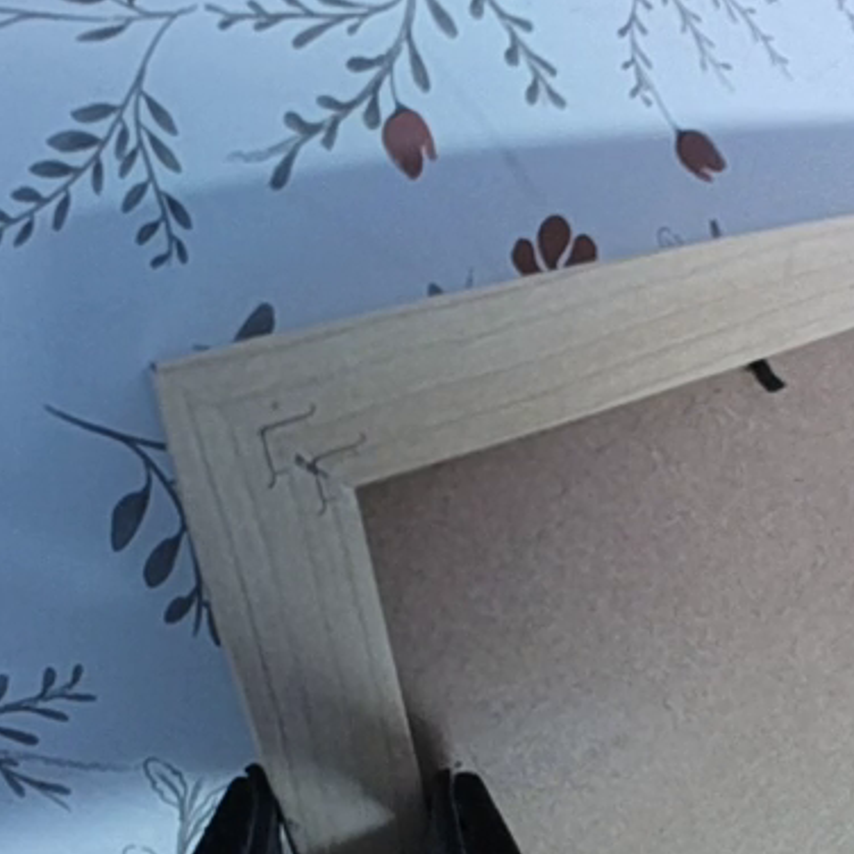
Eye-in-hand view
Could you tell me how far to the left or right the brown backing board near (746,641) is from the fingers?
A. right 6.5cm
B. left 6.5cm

A

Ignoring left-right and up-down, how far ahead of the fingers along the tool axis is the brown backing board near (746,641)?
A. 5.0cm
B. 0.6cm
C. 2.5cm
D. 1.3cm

C

